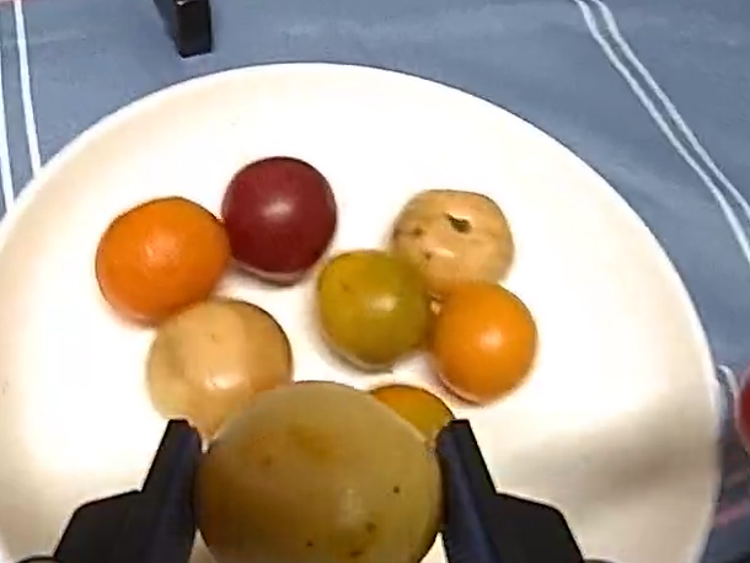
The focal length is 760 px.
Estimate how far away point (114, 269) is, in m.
0.229
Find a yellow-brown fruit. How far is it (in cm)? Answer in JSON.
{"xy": [320, 493], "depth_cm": 9.7}
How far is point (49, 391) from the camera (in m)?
0.227
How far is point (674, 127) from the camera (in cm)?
35.2
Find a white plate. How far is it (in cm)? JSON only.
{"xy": [635, 472], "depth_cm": 23.8}
